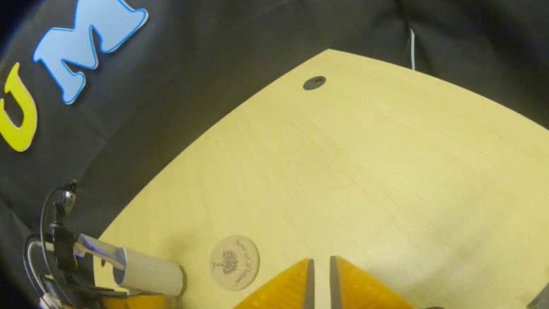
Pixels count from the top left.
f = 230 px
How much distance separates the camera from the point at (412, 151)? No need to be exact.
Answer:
10 in.
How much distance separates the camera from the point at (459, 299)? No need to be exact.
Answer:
5 in.
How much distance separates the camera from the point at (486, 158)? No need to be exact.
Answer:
7 in.
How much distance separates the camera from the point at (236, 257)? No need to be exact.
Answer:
11 in.
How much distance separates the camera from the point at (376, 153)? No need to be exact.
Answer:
11 in.
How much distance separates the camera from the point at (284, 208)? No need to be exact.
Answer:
12 in.
